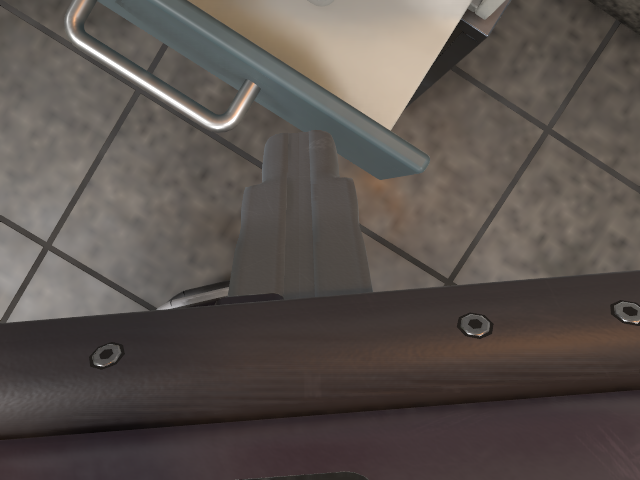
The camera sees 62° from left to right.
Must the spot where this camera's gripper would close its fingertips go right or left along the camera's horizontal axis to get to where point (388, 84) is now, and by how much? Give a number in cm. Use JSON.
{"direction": "right", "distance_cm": 6.2}

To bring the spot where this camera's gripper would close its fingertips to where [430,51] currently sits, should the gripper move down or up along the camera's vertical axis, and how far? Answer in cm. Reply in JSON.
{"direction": "up", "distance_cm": 13.2}

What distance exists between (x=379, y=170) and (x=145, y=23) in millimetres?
203

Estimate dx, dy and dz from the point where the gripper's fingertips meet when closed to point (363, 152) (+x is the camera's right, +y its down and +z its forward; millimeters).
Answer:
(34, -34, 188)

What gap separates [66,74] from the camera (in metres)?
0.882

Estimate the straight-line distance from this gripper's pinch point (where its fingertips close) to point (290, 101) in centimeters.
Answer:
17.6

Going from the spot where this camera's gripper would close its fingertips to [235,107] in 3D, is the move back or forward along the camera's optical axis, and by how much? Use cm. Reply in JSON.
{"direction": "forward", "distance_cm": 18.5}

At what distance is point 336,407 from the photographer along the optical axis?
6.4cm

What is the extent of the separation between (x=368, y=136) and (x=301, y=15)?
0.196m

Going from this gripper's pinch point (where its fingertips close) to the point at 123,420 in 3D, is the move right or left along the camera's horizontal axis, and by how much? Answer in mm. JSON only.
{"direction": "left", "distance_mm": 18}

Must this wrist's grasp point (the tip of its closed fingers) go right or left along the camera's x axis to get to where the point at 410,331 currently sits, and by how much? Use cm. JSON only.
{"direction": "right", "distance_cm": 1.8}

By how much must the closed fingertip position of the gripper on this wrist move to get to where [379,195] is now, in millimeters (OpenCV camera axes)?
(107, -52, 748)

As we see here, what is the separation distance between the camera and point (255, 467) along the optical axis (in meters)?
0.057

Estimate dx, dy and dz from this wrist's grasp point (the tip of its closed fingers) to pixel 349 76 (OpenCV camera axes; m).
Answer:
(0.030, -0.112, 0.279)

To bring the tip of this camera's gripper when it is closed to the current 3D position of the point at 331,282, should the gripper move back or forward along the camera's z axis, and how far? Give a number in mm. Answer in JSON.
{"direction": "back", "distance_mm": 62}

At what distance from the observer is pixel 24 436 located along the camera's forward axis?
6.6 centimetres

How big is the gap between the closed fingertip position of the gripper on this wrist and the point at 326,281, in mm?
70

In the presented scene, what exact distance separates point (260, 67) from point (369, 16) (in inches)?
7.42

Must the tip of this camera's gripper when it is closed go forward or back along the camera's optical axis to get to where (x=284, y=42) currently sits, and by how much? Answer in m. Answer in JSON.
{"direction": "forward", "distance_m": 0.275}

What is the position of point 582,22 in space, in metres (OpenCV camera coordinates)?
(0.440, -0.365, 0.890)
